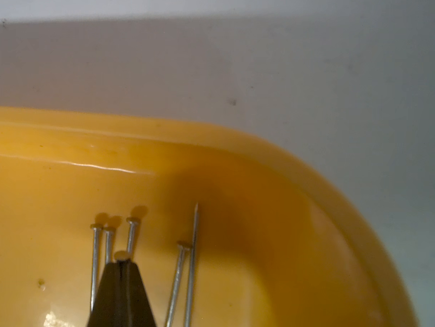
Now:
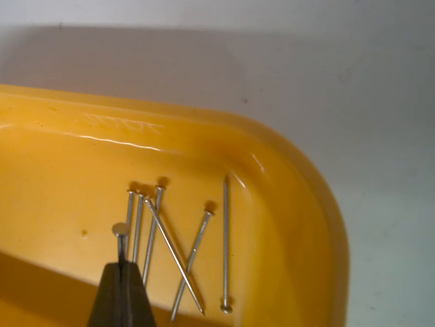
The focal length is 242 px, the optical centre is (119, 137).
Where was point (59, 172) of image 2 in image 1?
[7, 205]
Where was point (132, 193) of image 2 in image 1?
[98, 229]
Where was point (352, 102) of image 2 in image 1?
[366, 97]
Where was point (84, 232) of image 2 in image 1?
[40, 282]
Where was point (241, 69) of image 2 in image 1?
[224, 63]
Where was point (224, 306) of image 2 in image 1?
out of view
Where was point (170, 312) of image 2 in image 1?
out of view
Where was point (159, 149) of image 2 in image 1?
[129, 170]
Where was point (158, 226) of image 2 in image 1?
hidden
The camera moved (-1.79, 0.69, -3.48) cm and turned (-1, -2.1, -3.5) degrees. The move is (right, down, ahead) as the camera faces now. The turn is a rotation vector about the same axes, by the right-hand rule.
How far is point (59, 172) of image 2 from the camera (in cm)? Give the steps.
Match in image 1: (7, 205)
Lens distortion: small
Corrected for the turn = (7, 205) rotated by (1, 2.1, 3.5) degrees = (14, 193)
Disparity in x = 14 - 59 = -45 px
Pixels from centre = 14 - 119 = -105 px
Depth = (focal length * move right - pixels from centre * move ahead) / disparity = (242 * (-1.79) - (-105) * (-3.48)) / (-45) = (-433.18 - 365.4) / (-45) = -798.58 / (-45) = 17.7 cm
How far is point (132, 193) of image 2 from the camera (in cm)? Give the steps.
Match in image 1: (98, 229)
Lens distortion: small, but non-square pixels can throw off triangulation
Depth ≈ 16.3 cm
